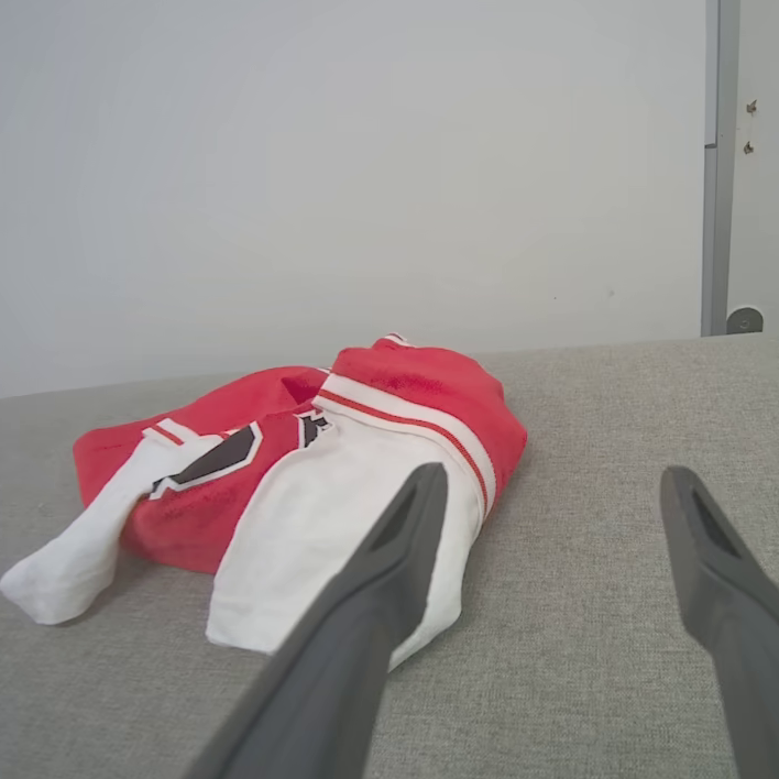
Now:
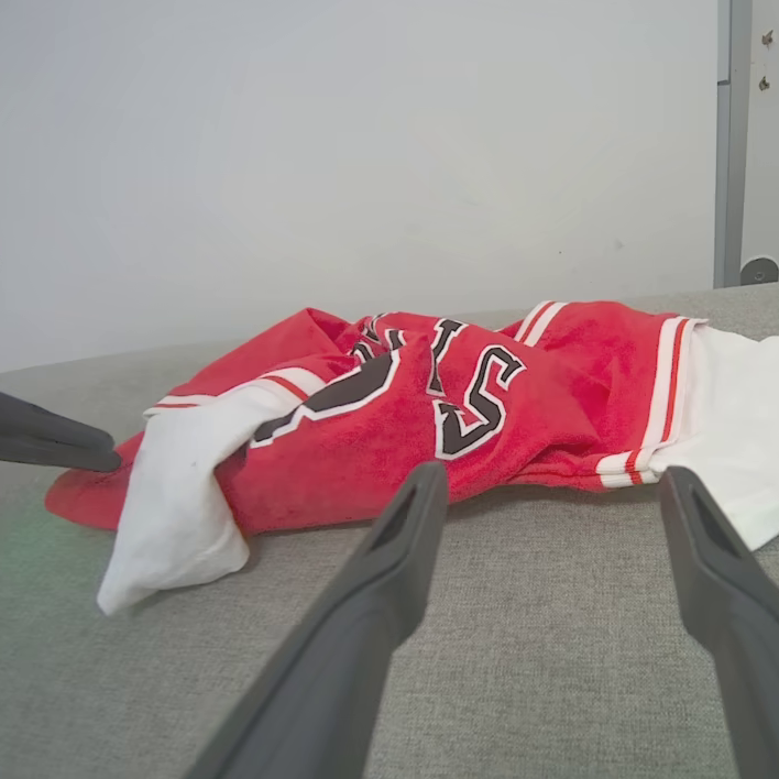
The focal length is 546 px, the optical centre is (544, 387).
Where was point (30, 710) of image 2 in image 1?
[29, 728]
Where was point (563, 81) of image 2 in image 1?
[562, 141]
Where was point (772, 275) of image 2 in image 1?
[757, 325]
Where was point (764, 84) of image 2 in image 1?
[748, 148]
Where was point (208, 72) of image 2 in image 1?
[226, 120]
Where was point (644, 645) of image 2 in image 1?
[629, 671]
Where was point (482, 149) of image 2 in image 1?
[483, 200]
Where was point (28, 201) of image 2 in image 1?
[40, 233]
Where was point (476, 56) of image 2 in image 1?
[481, 116]
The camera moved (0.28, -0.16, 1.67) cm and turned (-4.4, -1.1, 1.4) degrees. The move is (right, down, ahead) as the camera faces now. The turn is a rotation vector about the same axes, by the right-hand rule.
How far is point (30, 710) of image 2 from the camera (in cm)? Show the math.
Same point in image 1: (29, 728)
Lens distortion: too large to triangulate
Depth by eye ≈ 19.8 cm
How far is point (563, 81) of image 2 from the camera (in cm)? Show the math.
Same point in image 1: (562, 141)
Lens distortion: small
Corrected for the turn = (562, 141) rotated by (4.4, 1.1, -1.4) degrees = (567, 88)
Disparity in y = 88 − 81 = 7 px, too small to triangulate
Depth by eye ≈ 49.2 cm
